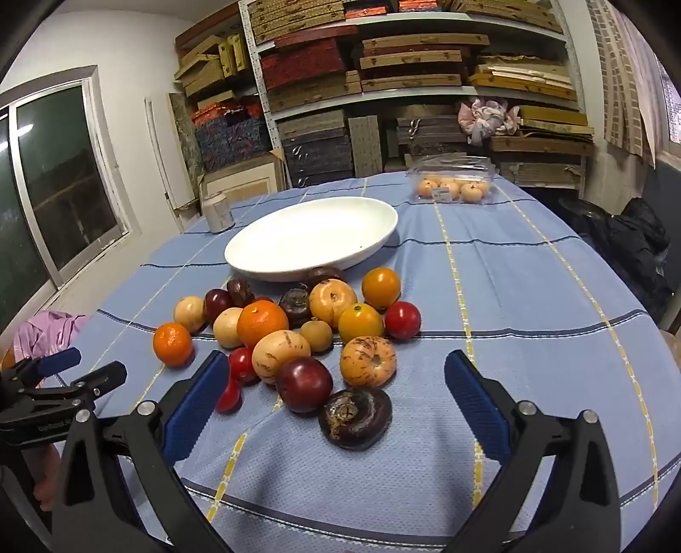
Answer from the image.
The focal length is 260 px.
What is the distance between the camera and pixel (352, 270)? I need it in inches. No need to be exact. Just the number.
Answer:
13
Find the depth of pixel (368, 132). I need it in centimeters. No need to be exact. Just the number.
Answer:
126
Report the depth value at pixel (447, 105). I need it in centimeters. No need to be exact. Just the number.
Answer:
111
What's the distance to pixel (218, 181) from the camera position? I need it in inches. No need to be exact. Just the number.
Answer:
57
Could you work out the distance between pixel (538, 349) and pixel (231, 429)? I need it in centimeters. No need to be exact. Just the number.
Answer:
26
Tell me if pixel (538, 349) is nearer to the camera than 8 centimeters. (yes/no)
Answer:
No
